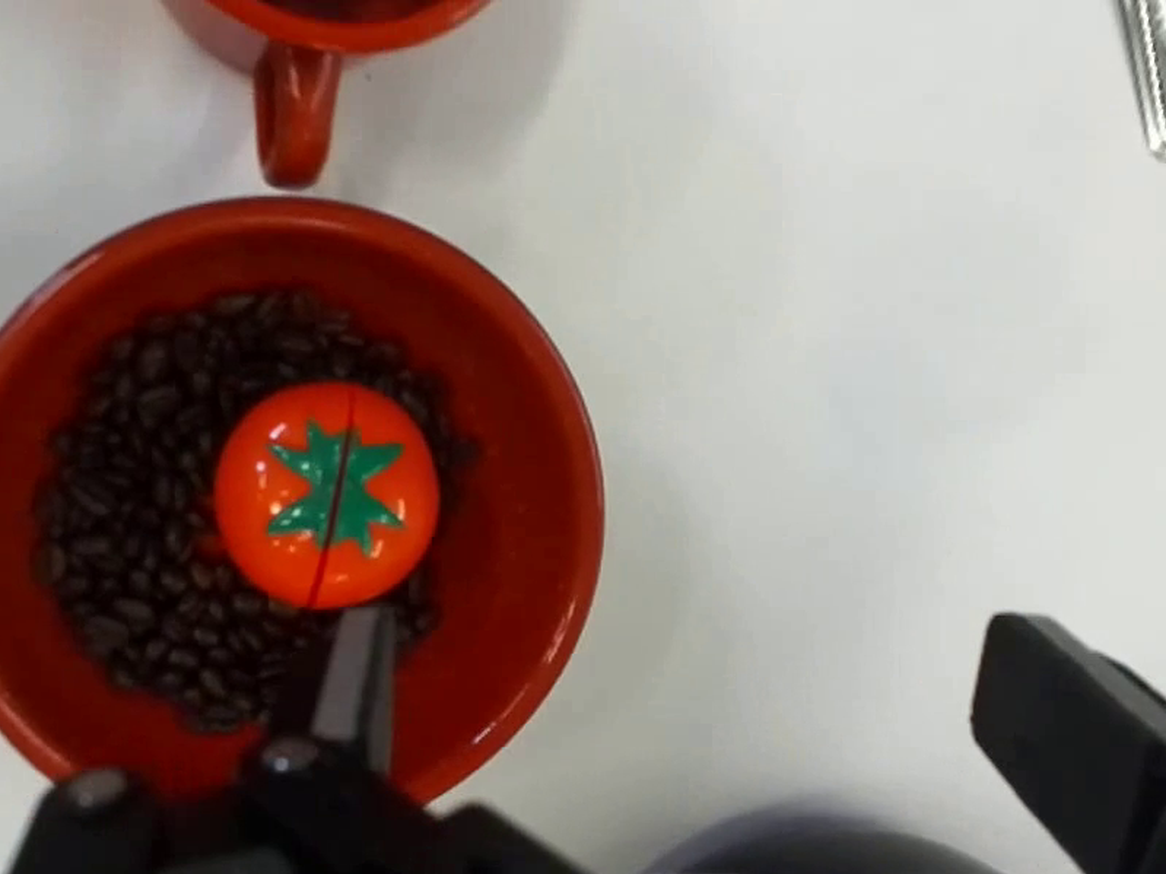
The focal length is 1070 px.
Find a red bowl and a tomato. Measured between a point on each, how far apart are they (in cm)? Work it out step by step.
Red bowl: pixel (514, 556), depth ≈ 29.9 cm
Tomato: pixel (326, 483), depth ≈ 25.3 cm
Difference across the image ≈ 5.0 cm
Depth difference = 29.9 - 25.3 = 4.6 cm
Distance = √(difference across the image² + depth difference²) = √(5.0² + 4.6²) = 6.8 cm
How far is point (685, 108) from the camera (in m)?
0.321
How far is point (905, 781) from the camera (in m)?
0.420
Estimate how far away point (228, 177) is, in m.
0.288
